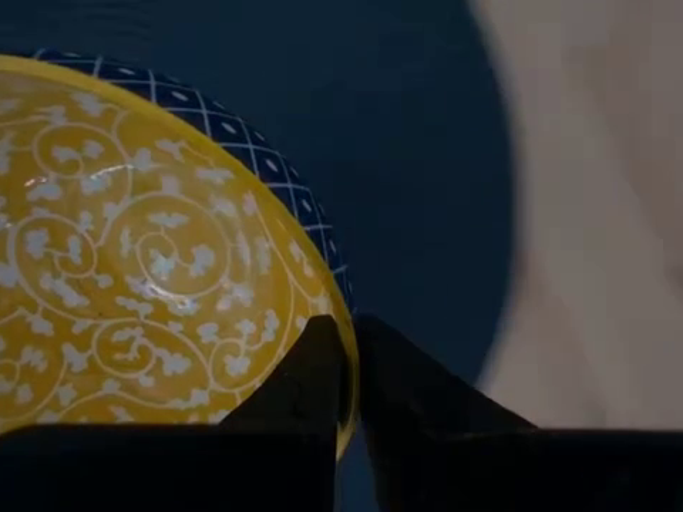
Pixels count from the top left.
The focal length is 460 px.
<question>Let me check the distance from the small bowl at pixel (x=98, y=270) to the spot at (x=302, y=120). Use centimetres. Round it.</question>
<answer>Approx. 10 cm</answer>
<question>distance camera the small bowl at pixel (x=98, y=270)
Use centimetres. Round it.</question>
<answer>Approx. 14 cm</answer>
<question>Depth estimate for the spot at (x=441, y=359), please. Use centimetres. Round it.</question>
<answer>Approx. 21 cm</answer>
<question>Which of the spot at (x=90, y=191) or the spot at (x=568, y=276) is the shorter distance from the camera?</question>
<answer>The spot at (x=90, y=191)</answer>
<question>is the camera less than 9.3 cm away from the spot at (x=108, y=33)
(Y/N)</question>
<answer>N</answer>
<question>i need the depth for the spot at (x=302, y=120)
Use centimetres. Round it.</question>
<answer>Approx. 20 cm</answer>
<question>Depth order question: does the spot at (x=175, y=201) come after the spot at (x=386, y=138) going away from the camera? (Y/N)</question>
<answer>N</answer>
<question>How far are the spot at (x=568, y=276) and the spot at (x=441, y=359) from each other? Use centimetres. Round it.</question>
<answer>Approx. 6 cm</answer>
